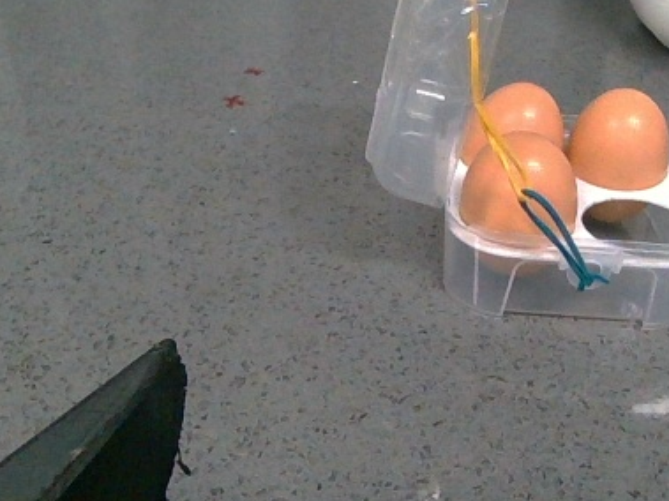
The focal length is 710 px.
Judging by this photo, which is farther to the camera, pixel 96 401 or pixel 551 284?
pixel 551 284

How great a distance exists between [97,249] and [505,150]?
0.16m

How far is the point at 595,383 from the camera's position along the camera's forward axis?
223 millimetres

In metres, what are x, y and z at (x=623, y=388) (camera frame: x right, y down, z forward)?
(0.094, 0.045, 0.221)

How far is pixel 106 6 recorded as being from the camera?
56.3 cm

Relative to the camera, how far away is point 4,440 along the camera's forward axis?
21.3cm

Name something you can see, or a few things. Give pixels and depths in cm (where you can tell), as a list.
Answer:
- blue cord (560, 244)
- box (532, 288): 24.0 cm

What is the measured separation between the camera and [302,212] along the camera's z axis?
0.31 meters

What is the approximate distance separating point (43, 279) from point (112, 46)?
0.26 meters

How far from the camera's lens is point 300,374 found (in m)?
0.23

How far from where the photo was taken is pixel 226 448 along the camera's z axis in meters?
0.21

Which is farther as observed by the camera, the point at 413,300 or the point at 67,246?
the point at 67,246

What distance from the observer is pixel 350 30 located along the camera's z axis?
1.694 feet

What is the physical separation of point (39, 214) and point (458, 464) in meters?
0.21

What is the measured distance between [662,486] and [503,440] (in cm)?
4.6

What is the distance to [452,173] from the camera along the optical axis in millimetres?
243

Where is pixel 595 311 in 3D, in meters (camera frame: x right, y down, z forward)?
(0.093, 0.022, 0.244)

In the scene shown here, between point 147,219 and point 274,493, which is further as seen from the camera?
point 147,219
